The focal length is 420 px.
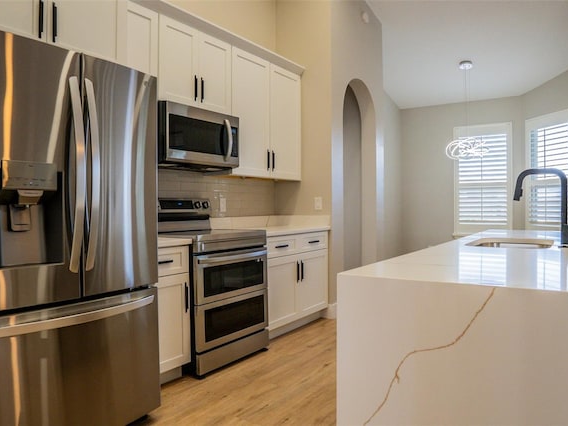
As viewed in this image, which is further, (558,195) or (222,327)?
(558,195)

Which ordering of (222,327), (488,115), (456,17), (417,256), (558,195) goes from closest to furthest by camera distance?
(417,256), (222,327), (456,17), (558,195), (488,115)

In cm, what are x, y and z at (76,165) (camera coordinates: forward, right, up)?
(170, -83, 19)

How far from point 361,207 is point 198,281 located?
288 cm

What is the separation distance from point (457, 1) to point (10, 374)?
4731 millimetres

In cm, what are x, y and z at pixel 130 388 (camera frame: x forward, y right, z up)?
(189, -69, -78)

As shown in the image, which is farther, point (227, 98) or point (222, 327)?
point (227, 98)

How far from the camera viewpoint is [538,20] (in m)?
4.50

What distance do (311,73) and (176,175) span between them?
171cm

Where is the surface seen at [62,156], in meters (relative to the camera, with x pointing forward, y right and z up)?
(1.67, -0.87, 0.22)

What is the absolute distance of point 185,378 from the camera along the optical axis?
2.54 metres

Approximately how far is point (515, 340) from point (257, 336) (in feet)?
7.60

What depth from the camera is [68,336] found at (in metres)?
1.67

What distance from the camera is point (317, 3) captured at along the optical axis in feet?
13.0

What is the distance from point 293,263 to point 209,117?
4.34 ft

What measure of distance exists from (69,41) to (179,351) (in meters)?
1.75

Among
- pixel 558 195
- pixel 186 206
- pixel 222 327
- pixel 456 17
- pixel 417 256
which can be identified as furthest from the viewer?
pixel 558 195

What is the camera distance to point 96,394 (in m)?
1.76

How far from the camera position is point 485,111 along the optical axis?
7.21 m

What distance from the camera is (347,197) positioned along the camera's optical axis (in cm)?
513

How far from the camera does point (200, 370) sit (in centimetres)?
251

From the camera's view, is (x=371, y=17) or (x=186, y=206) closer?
(x=186, y=206)

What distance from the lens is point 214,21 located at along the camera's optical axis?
359 cm
